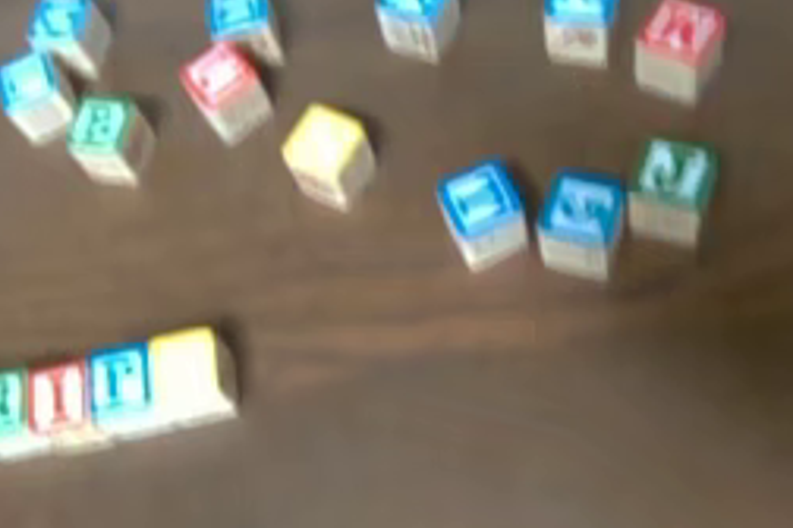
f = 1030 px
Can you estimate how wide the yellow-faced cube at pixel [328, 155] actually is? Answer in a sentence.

The real-world width of the yellow-faced cube at pixel [328, 155] is close to 4.2 centimeters.

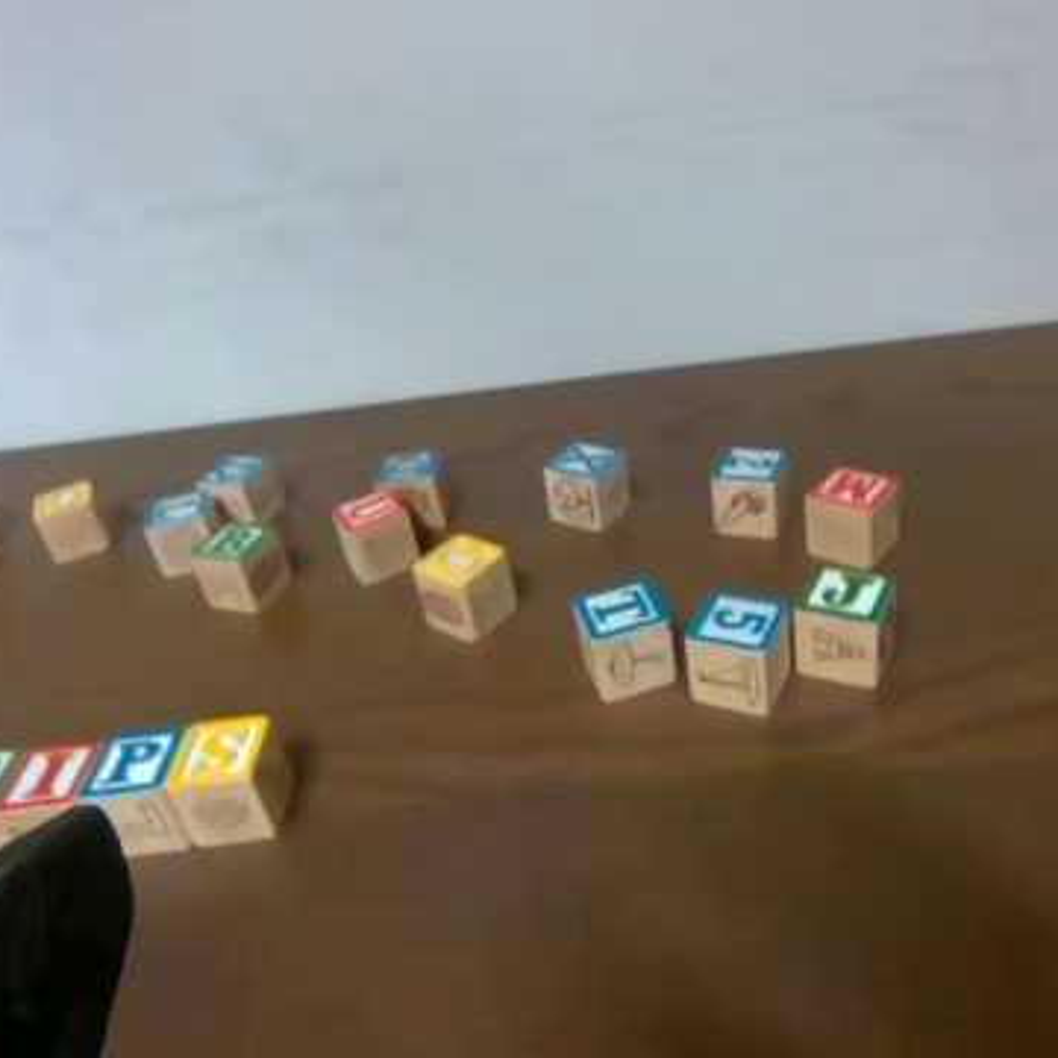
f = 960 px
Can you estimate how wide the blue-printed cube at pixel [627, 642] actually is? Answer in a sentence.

The real-world width of the blue-printed cube at pixel [627, 642] is close to 3.3 centimeters.

